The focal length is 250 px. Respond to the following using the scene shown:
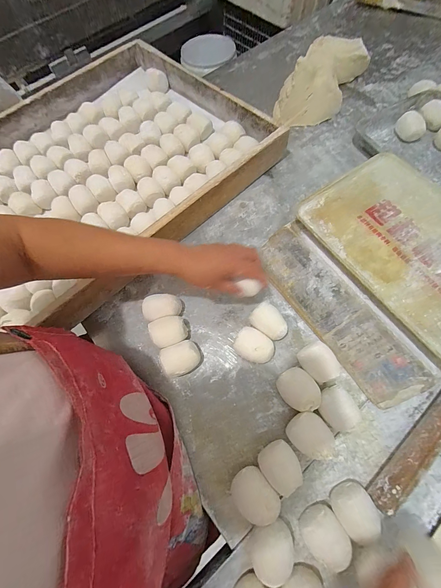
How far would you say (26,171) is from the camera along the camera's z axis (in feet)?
1.92

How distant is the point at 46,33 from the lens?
114.5 cm

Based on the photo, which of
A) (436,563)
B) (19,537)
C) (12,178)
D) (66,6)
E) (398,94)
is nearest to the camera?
(19,537)

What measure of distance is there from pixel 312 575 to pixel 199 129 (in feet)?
2.71

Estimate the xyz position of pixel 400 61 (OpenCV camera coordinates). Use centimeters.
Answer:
(52.1, -67.2, 73.6)

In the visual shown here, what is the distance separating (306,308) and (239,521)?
334mm

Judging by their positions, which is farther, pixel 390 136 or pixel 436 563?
pixel 390 136

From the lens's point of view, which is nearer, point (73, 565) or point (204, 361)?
point (73, 565)

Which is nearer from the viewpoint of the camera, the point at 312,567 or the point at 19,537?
the point at 19,537

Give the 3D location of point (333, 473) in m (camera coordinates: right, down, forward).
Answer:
(0.168, 0.267, 0.377)

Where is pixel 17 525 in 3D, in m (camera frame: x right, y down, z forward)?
(-0.128, 0.146, 0.160)

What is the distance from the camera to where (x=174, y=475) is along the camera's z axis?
0.33m

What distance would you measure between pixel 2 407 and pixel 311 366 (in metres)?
0.37

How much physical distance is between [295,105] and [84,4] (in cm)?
127.6

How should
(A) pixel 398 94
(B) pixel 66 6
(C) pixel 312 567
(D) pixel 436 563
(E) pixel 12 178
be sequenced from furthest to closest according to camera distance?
(B) pixel 66 6 > (A) pixel 398 94 > (E) pixel 12 178 > (C) pixel 312 567 > (D) pixel 436 563

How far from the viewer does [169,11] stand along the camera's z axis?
137.0 cm

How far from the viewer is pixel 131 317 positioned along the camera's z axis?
48.4cm

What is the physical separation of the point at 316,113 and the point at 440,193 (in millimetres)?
368

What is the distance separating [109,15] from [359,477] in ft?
6.47

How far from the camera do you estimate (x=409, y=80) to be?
0.70 meters

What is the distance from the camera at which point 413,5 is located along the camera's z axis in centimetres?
84.8

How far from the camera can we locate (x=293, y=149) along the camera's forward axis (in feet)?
2.06

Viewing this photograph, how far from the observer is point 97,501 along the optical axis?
0.662 feet
